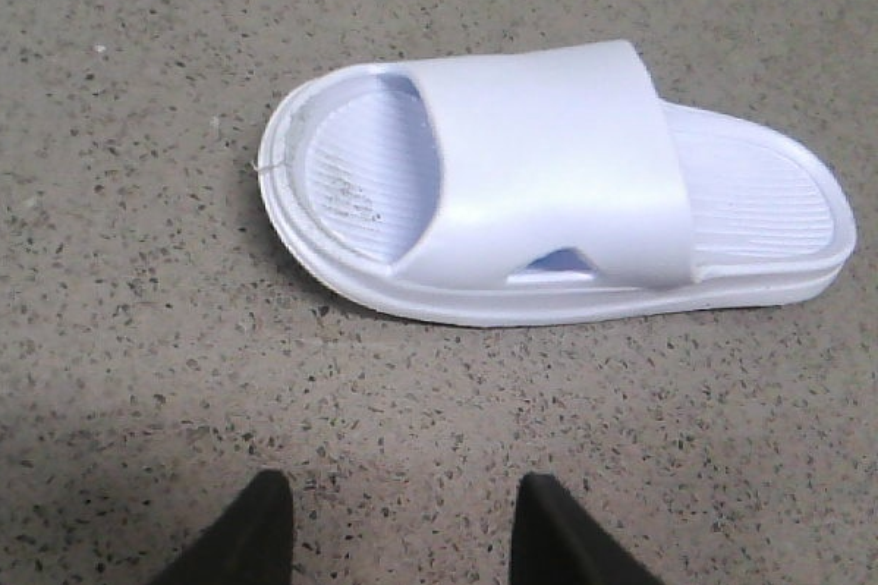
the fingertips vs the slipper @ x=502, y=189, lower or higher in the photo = lower
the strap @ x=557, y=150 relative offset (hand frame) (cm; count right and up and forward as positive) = +4.7, +4.3, +12.6
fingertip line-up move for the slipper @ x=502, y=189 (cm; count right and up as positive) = +2.9, +3.3
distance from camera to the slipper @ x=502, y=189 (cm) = 21.3
